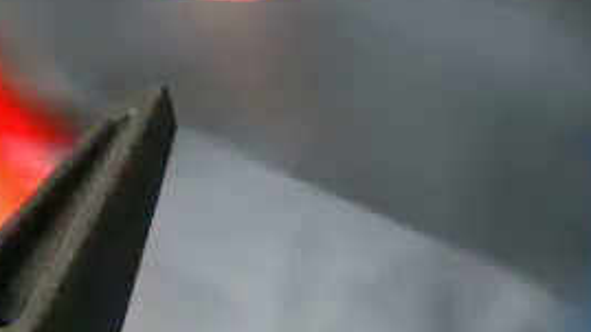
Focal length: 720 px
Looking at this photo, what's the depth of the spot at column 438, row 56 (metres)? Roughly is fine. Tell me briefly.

The depth of the spot at column 438, row 56 is 0.38 metres.

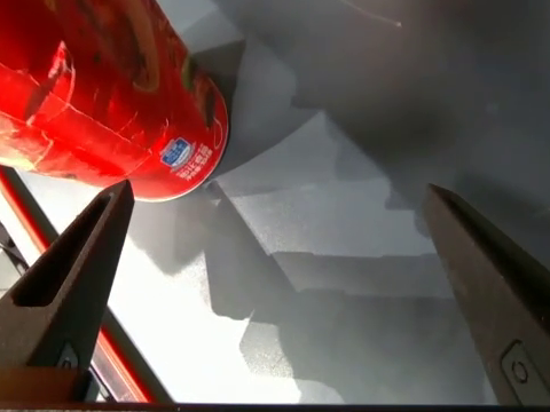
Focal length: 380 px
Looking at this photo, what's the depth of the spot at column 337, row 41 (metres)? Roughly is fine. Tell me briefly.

The depth of the spot at column 337, row 41 is 0.18 metres.

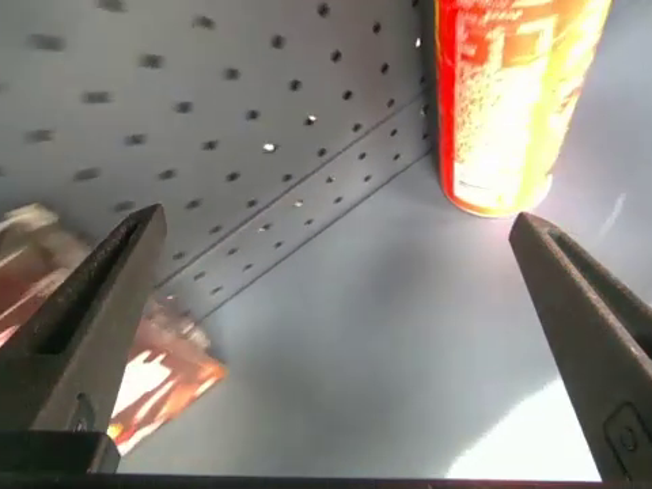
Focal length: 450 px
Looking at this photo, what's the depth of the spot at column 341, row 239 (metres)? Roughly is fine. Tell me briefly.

The depth of the spot at column 341, row 239 is 0.31 metres.

